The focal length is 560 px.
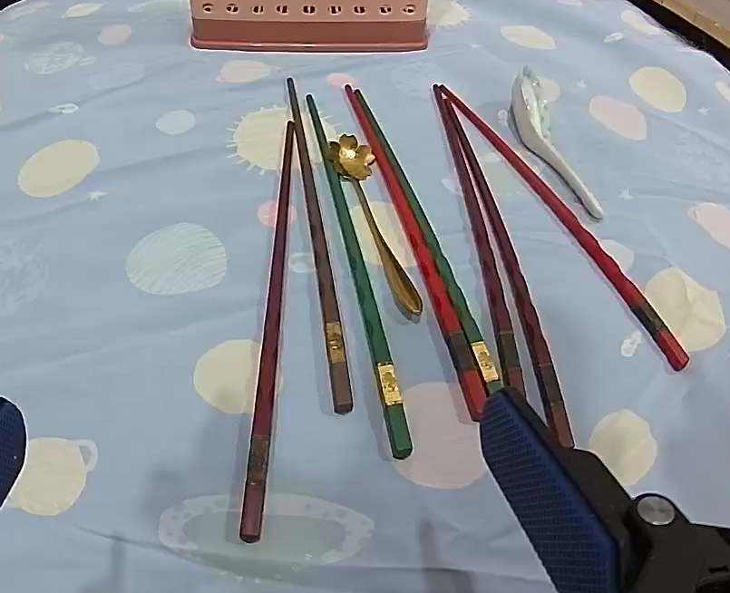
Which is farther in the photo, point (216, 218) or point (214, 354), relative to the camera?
point (216, 218)

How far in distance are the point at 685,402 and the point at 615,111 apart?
0.761 ft

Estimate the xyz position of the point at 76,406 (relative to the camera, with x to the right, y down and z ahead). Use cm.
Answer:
(-11.5, 4.8, 20.3)

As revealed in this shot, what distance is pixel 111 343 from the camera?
224 mm

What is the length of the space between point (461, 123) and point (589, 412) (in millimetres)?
196

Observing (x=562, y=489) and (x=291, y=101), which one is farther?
(x=291, y=101)

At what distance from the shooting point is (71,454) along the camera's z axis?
0.626ft

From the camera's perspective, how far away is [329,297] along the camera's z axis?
245 mm

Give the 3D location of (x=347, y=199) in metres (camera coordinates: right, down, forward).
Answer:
(-0.009, -0.050, 0.291)

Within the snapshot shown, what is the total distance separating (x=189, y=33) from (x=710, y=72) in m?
0.500

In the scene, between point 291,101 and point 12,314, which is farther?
point 291,101

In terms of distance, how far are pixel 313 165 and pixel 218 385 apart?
0.144 meters

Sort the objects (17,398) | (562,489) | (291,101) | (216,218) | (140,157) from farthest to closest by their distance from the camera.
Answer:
(291,101)
(140,157)
(216,218)
(17,398)
(562,489)

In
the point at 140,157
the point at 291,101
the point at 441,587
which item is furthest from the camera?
the point at 291,101

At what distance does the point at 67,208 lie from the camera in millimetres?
269

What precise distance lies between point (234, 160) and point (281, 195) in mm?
43

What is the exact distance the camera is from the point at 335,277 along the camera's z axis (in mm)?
259

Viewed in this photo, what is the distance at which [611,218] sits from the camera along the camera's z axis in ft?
0.979

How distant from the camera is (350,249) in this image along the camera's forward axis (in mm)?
264

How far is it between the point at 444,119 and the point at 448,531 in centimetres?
24.7

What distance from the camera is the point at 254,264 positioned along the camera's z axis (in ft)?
0.849

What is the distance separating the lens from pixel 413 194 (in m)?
0.296

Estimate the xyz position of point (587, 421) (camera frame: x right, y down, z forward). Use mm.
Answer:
(96, 54, 221)
